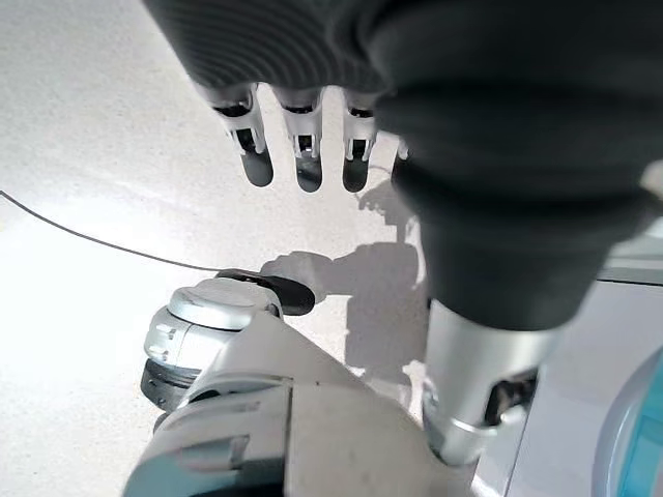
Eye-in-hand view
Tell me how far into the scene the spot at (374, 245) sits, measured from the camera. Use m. 0.702 m
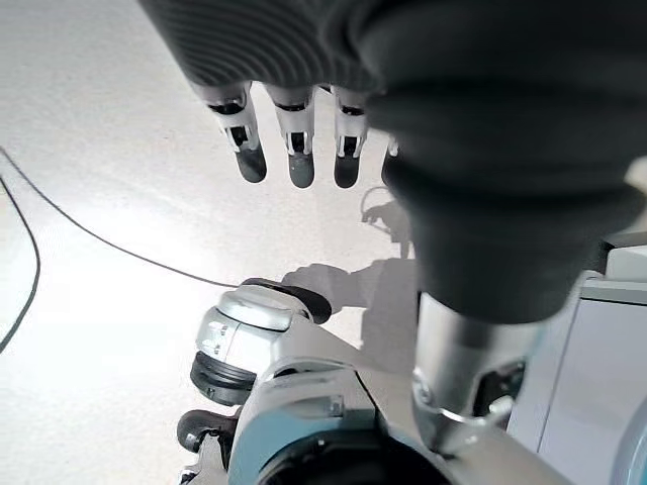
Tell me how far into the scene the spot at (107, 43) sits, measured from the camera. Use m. 0.601 m
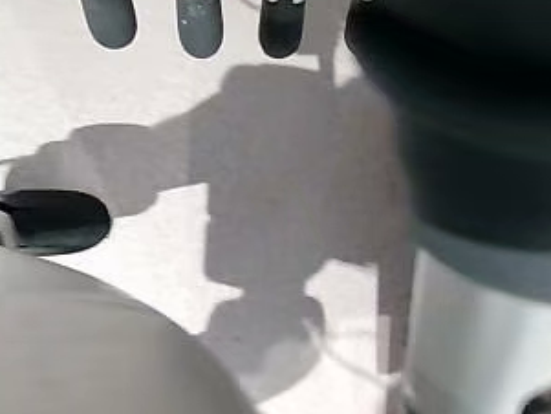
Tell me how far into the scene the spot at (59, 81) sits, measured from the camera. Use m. 0.613 m
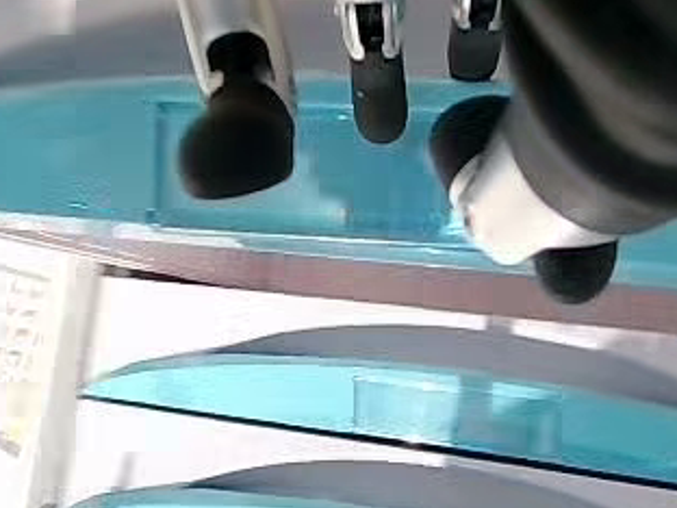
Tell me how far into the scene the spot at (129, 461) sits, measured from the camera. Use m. 0.358 m
